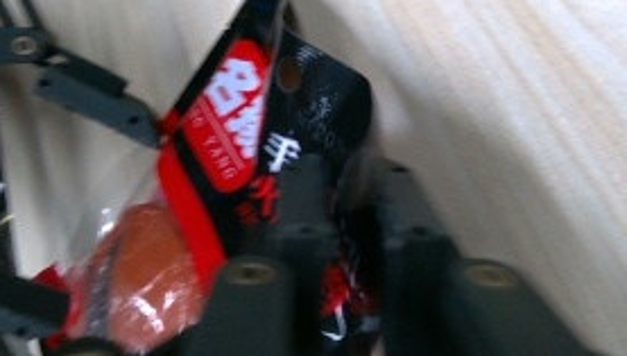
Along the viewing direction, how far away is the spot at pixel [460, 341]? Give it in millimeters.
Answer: Its depth is about 62 mm.
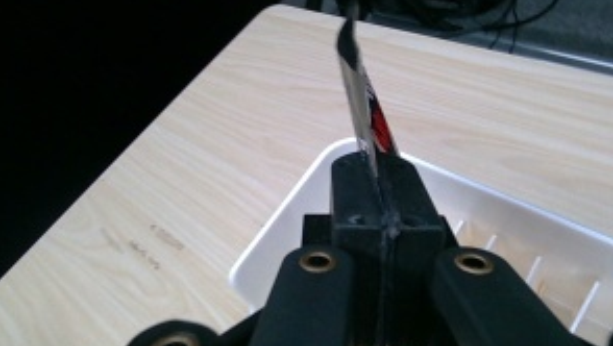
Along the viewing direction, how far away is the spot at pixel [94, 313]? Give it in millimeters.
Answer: Its depth is about 410 mm.
